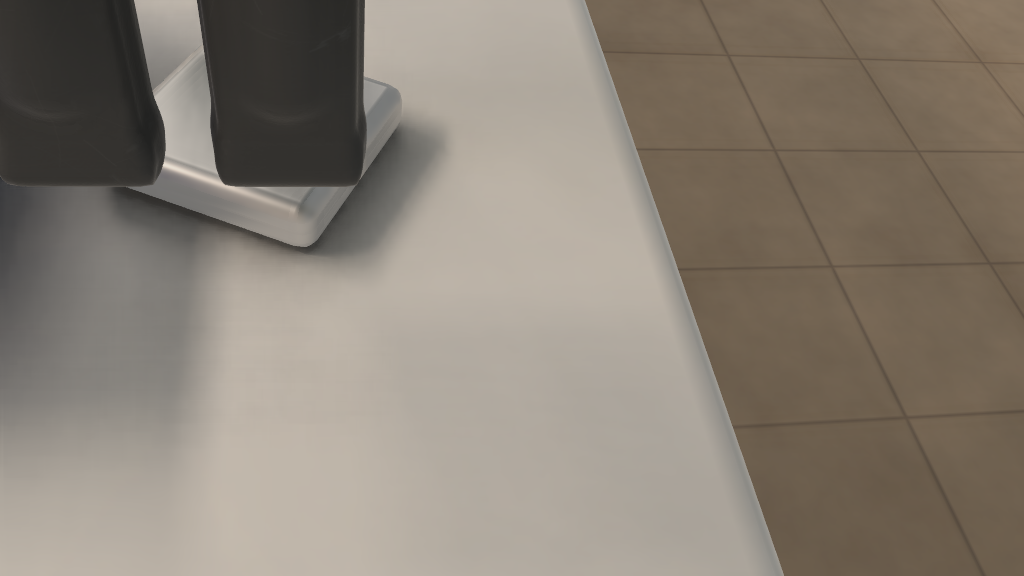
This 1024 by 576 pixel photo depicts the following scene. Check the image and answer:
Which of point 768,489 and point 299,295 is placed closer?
point 299,295

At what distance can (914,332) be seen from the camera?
1.481m

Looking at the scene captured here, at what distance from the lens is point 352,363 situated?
0.577 feet

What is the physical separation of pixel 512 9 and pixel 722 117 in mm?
1602

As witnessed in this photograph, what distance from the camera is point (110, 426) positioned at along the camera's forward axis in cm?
16.0

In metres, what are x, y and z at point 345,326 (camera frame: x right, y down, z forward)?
(-0.033, 0.008, 0.181)

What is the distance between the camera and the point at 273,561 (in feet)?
0.487

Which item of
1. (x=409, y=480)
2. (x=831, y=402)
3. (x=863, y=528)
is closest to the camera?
(x=409, y=480)

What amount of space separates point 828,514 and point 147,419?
1214 millimetres

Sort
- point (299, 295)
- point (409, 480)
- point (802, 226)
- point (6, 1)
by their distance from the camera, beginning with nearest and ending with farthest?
point (6, 1) < point (409, 480) < point (299, 295) < point (802, 226)

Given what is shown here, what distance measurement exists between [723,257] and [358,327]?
1.408 metres

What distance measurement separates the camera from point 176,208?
7.72 inches

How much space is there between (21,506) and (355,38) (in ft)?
0.307

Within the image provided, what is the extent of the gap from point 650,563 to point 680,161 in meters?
1.581

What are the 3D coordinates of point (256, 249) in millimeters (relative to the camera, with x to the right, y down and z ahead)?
(-53, -8, 192)

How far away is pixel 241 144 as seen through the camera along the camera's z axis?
0.133m

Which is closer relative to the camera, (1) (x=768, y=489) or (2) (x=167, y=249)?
(2) (x=167, y=249)

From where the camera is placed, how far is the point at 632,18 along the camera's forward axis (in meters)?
1.984

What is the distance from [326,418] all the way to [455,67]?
0.112 metres

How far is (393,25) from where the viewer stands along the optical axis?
0.251m

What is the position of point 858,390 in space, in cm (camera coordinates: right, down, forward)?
(52.0, 15.4, 138.6)

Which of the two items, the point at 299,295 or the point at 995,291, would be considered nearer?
the point at 299,295

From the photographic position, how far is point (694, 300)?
1.463 meters
